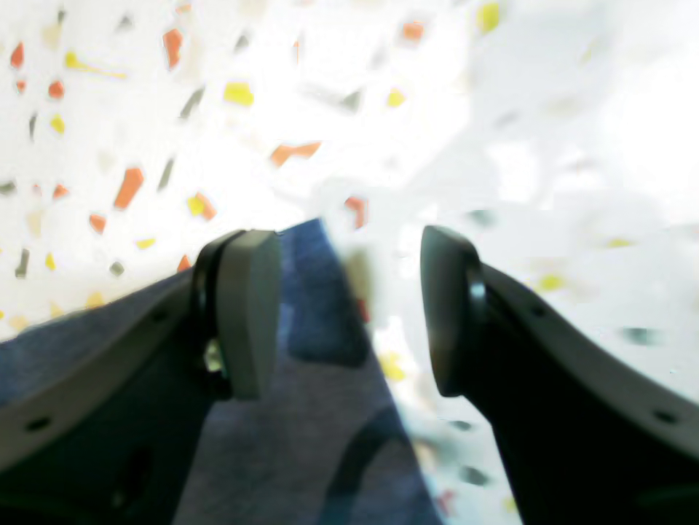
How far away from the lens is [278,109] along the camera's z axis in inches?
5.88

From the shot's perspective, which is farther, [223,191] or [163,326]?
[223,191]

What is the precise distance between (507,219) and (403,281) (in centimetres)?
4.0

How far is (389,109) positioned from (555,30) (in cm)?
5.7

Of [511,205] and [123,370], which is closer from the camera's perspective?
[123,370]

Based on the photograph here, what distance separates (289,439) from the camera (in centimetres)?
15.0

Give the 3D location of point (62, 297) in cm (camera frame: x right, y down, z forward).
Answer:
(-12.7, 1.5, 17.5)

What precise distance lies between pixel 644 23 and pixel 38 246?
243mm

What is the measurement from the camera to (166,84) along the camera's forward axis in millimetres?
158

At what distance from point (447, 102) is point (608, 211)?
0.06 m

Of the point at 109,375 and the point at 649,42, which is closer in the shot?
the point at 109,375

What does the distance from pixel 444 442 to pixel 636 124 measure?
0.399ft

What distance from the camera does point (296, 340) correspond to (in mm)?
148

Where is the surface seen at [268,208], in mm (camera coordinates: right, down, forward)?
(-31, -21, 154)

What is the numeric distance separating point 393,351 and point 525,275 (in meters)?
0.05

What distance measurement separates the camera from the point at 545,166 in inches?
5.08

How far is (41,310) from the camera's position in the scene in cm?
17.6

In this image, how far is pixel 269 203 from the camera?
0.504ft

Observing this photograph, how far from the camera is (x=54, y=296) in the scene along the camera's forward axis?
175mm

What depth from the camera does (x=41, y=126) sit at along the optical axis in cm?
16.9

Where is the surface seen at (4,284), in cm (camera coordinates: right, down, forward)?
(-15.8, 1.0, 17.8)
